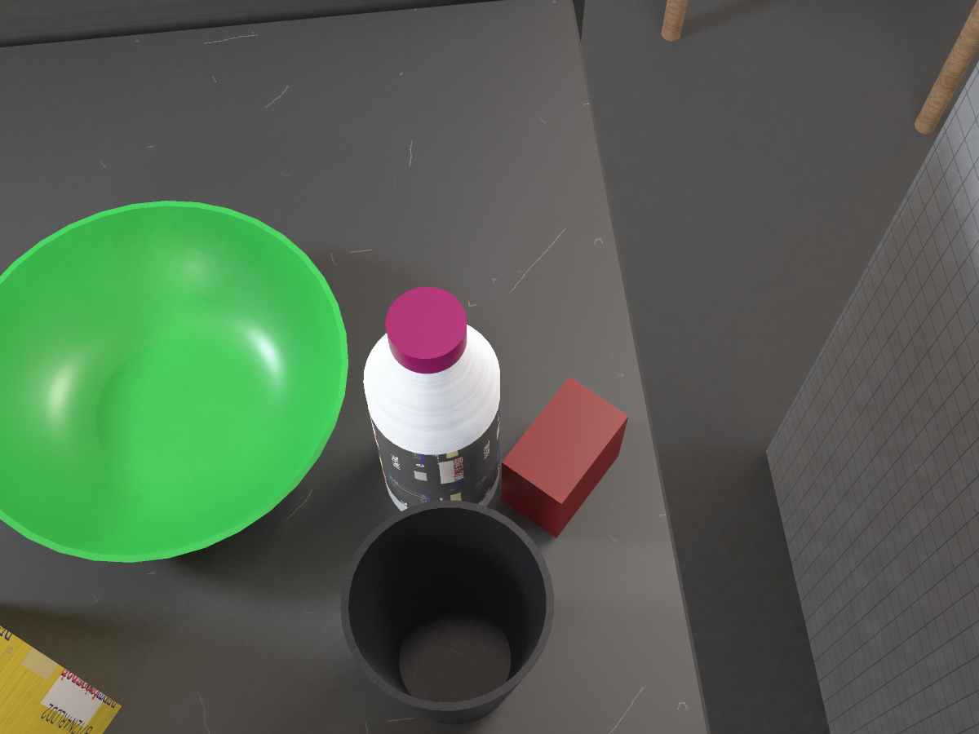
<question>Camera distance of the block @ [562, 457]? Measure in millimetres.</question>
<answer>551 mm</answer>
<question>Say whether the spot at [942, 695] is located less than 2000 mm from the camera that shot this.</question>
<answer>yes</answer>
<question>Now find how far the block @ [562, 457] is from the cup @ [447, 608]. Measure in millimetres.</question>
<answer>89 mm</answer>
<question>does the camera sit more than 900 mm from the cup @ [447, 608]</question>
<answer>no</answer>
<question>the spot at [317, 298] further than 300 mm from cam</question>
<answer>yes</answer>
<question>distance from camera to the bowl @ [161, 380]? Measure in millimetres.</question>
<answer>618 mm</answer>
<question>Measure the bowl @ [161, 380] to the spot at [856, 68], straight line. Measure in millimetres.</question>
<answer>1409 mm</answer>
